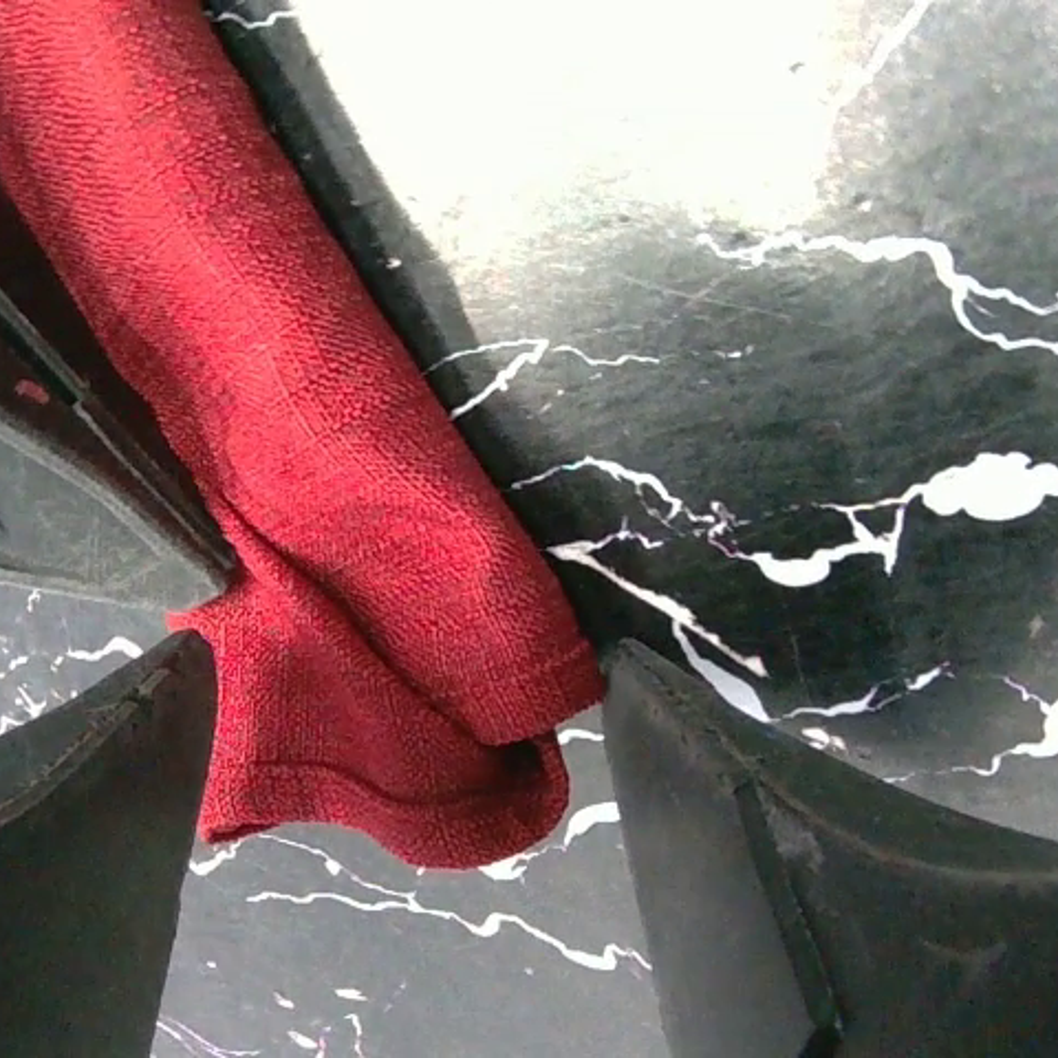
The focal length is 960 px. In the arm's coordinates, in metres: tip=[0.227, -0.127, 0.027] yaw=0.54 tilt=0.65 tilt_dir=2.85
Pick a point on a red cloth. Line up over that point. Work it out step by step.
Red cloth: at (408, 671)
Going straight down, the gripper lands at: (406, 651)
Error right in the image ≈ 0.002 m
Error up in the image ≈ 0.000 m
Image right, in the arm's axes = (cos(yaw), sin(yaw)) = (cos(0.54), sin(0.54)) = (0.858, 0.514)
Image up, in the arm's axes = (-sin(yaw), cos(yaw)) = (-0.514, 0.858)
Move = error right · image right + error up · image up = 0.002 · (0.858, 0.514) + 0.000 · (-0.514, 0.858) = (0.002, 0.001) m
Target = tip + move = (0.227, -0.127) + (0.002, 0.001) = (0.229, -0.126) m
Length of the move = √(0.002² + 0.001²) = 0.002 m
Already lined up (within 0.02 m)? 0.002 < 0.02, so yes
